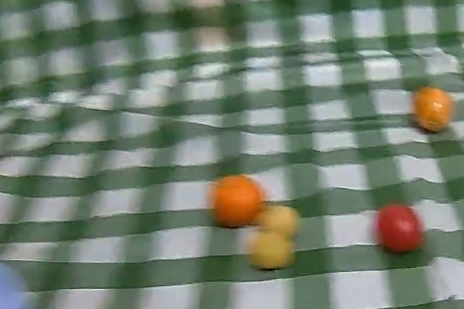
In the photo, is the red fruit at [399, 227] right or left of the orange fruit at [239, 197]? Format: JSON
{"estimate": "right"}
I'm curious, is the red fruit at [399, 227] wider than 6.9cm? Format: JSON
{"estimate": false}
Does the orange fruit at [239, 197] have a width smaller than 2cm? Format: JSON
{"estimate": false}
